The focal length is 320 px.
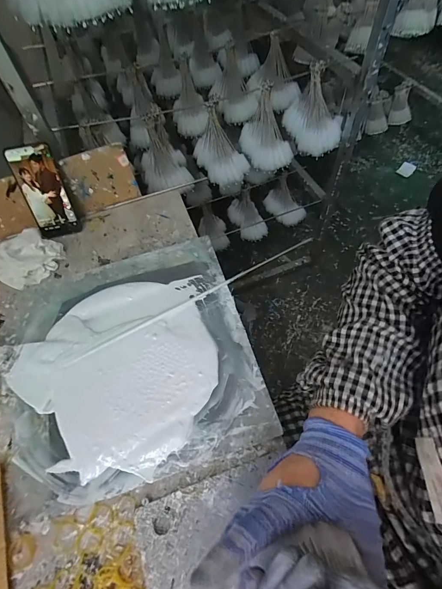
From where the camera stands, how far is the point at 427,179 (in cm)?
150.1

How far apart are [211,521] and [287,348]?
33.52 inches

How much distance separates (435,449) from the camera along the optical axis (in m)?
0.27

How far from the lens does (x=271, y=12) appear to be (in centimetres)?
93.0

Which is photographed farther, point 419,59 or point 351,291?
point 419,59

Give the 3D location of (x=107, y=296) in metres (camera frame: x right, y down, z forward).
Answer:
(-0.186, 0.003, 0.515)

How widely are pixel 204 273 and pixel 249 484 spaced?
307 mm

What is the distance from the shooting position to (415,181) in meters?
1.51

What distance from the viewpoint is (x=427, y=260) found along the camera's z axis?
12.23 inches

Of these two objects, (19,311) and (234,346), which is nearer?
(234,346)

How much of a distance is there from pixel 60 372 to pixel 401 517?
1.522 feet

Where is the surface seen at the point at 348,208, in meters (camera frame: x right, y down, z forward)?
(0.589, -0.400, 1.462)

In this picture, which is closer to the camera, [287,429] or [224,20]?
[287,429]

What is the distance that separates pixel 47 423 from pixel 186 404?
18.7 centimetres

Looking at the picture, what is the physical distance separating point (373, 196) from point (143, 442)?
1490 millimetres

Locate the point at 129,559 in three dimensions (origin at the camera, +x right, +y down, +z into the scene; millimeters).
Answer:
(-100, 289, 347)

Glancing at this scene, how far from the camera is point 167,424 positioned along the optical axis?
0.41 meters

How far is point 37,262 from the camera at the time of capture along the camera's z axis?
538mm

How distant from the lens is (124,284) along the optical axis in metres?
0.52

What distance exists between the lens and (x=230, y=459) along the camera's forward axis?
0.39m

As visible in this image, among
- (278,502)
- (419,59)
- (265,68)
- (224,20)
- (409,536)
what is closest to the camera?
(278,502)

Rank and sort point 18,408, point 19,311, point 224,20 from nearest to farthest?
point 18,408 → point 19,311 → point 224,20

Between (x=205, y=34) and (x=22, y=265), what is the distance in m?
1.06
